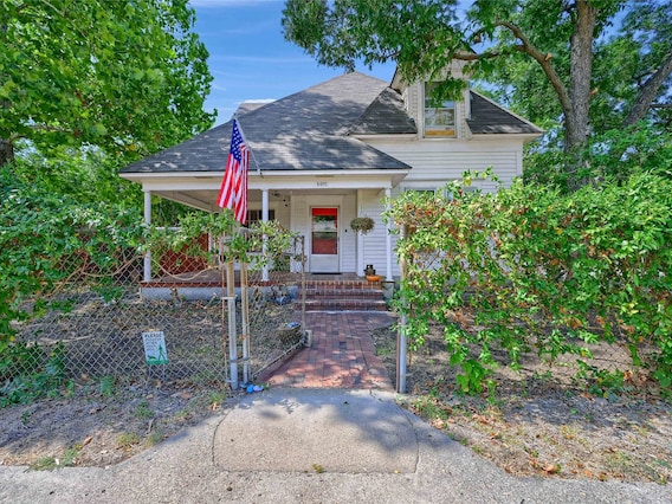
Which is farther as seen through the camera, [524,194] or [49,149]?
[49,149]

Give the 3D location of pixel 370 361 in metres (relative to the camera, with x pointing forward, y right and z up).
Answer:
(4.45, 0.45, -1.46)

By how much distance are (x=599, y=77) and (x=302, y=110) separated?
10109 mm

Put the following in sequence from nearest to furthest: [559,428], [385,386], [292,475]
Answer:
[292,475], [559,428], [385,386]

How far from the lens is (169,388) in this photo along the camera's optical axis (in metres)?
3.54

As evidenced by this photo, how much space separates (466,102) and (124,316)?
1034 centimetres

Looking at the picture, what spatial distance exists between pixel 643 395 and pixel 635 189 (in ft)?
6.93

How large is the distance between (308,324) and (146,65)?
19.8ft

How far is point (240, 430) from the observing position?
9.28ft

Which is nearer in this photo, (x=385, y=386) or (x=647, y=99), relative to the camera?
(x=385, y=386)

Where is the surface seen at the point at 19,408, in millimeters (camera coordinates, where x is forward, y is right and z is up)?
(3061, -3073, -1520)

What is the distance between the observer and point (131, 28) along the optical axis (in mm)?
5970

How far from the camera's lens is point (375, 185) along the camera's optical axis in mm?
8670

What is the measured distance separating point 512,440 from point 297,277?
6842 mm

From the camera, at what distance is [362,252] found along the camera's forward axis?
9.95m

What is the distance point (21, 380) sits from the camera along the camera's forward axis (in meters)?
3.35

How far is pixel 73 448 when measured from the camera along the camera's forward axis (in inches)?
99.5

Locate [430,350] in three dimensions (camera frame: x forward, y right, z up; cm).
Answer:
(489, 135, -144)

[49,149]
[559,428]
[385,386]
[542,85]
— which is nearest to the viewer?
[559,428]

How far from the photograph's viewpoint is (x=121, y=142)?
394 inches

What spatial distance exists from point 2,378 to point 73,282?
140 centimetres

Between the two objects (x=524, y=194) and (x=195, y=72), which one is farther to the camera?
(x=195, y=72)

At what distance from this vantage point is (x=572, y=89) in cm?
826
